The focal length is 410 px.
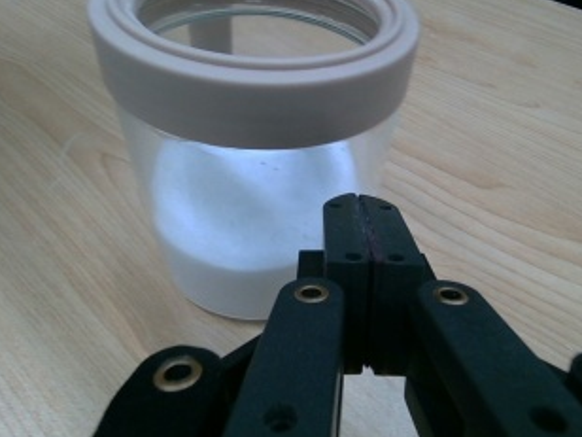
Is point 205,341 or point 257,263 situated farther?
point 205,341

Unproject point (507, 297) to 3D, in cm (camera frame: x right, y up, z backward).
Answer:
(8.5, -3.1, -15.4)

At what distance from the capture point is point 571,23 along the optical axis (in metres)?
0.364

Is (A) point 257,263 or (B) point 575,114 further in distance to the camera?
(B) point 575,114

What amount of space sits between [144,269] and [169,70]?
0.097m

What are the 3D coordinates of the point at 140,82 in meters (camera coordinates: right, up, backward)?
(-0.029, 0.026, -0.082)

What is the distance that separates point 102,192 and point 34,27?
0.180 metres

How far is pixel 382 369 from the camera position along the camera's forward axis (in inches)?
3.20

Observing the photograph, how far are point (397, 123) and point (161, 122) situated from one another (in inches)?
6.94

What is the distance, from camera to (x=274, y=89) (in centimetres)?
7.7

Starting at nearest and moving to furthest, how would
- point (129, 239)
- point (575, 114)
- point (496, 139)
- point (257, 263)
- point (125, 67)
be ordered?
point (125, 67), point (257, 263), point (129, 239), point (496, 139), point (575, 114)

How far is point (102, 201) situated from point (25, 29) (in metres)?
0.185

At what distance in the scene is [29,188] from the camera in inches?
7.22

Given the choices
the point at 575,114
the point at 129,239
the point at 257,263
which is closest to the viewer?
the point at 257,263

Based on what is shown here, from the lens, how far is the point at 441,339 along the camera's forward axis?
2.42 inches

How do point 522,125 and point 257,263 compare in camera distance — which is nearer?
point 257,263

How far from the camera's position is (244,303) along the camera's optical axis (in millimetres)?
128

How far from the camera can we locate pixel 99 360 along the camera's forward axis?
0.436ft

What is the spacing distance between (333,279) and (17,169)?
0.174 m

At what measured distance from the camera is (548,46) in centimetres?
32.5

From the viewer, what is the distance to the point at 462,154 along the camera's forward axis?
0.709 ft

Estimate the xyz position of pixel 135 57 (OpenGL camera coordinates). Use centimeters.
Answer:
(-2.9, 3.0, -8.0)

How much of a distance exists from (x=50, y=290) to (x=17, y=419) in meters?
0.043
